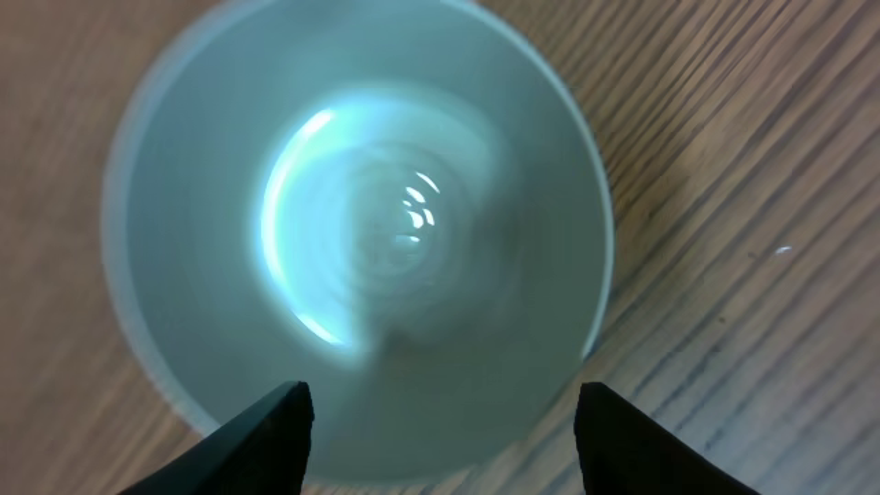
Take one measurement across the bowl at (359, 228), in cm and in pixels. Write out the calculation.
True size ≈ 18.2 cm
Edge pixels: (102, 241), (612, 241)
Size in pixels = 612 - 102 = 510 px
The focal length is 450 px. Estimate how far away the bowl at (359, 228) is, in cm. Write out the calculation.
Depth = focal length * true size / size in pixels = 450 * 18.2 / 510 = 16.1 cm
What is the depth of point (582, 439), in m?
0.091
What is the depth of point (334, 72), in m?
0.136
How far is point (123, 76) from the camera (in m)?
0.158
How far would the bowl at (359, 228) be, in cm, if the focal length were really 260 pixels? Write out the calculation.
Depth = focal length * true size / size in pixels = 260 * 18.2 / 510 = 9.3 cm
